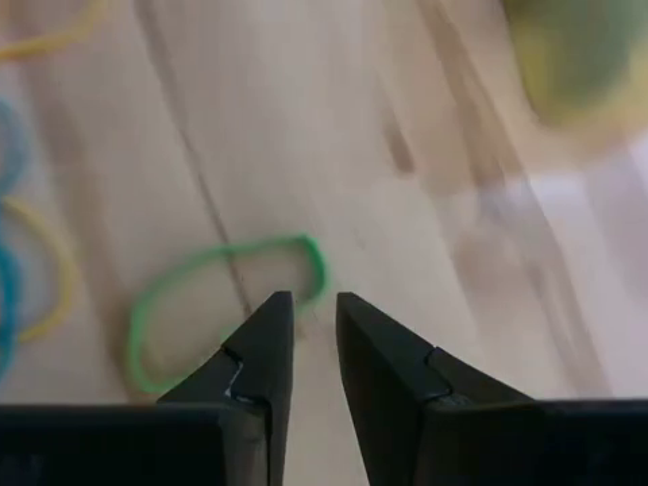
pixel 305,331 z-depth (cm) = 15.4
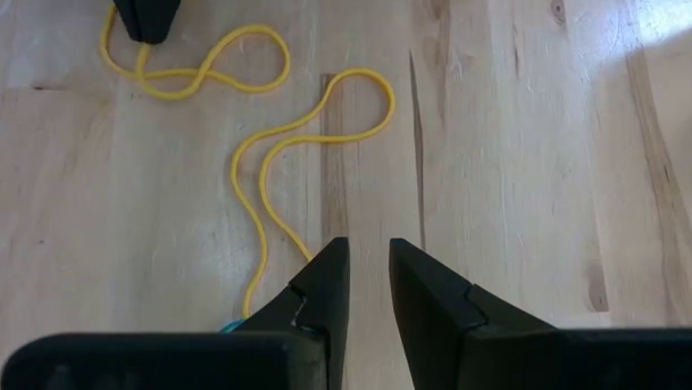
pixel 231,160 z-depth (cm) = 15.8
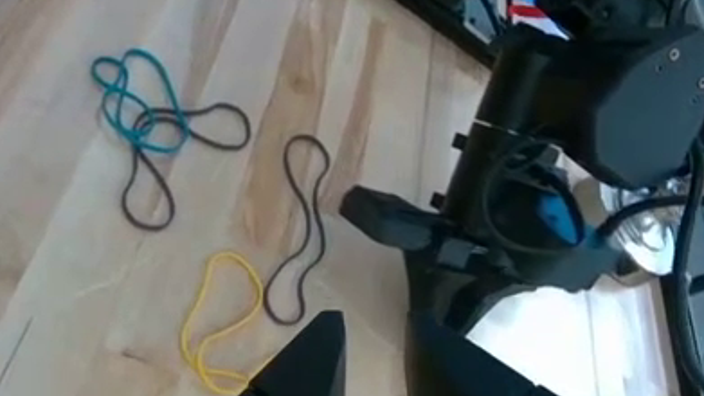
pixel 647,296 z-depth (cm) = 62.5
